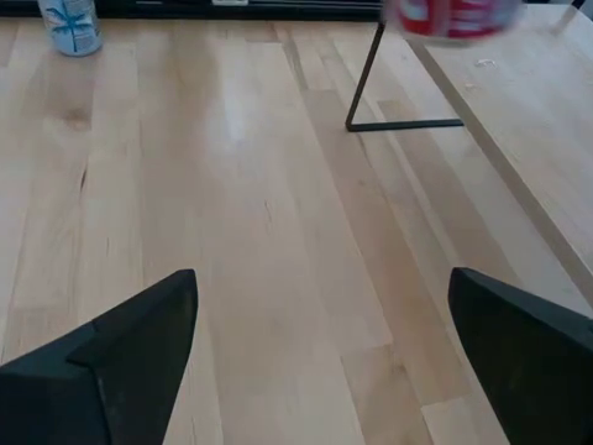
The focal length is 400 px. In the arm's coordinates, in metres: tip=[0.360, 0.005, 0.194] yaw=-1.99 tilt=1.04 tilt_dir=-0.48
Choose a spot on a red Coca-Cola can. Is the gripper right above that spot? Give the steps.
Red Coca-Cola can: pixel (450, 19)
Where the gripper would land: (266, 435)
Error right in the picture: about 0.088 m
Error up in the picture: about 0.184 m
Picture right, in the arm's axes = (cos(yaw), sin(yaw)) = (cos(-1.99), sin(-1.99)) = (-0.407, -0.913)
Picture up, in the arm's axes = (-sin(yaw), cos(yaw)) = (0.913, -0.407)
Move = error right * picture right + error up * picture up = 0.088 * (-0.407, -0.913) + 0.184 * (0.913, -0.407) = (0.132, -0.155) m
Goal = tip + move = (0.360, 0.005) + (0.132, -0.155) = (0.492, -0.150) m
Distance to move = sqrt(0.132^2 + (-0.155)^2) = 0.204 m
Lined up (within 0.02 m)? 0.204 >= 0.02, so no
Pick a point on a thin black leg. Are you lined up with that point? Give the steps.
Thin black leg: pixel (430, 122)
Where the gripper would land: (266, 435)
Error right in the picture: about 0.188 m
Error up in the picture: about 0.342 m
Picture right, in the arm's axes = (cos(yaw), sin(yaw)) = (cos(-1.99), sin(-1.99)) = (-0.407, -0.913)
Picture up, in the arm's axes = (-sin(yaw), cos(yaw)) = (0.913, -0.407)
Move = error right * picture right + error up * picture up = 0.188 * (-0.407, -0.913) + 0.342 * (0.913, -0.407) = (0.236, -0.311) m
Goal = tip + move = (0.360, 0.005) + (0.236, -0.311) = (0.596, -0.306) m
Distance to move = sqrt(0.236^2 + (-0.311)^2) = 0.390 m
Lined up (within 0.02 m)? 0.390 >= 0.02, so no
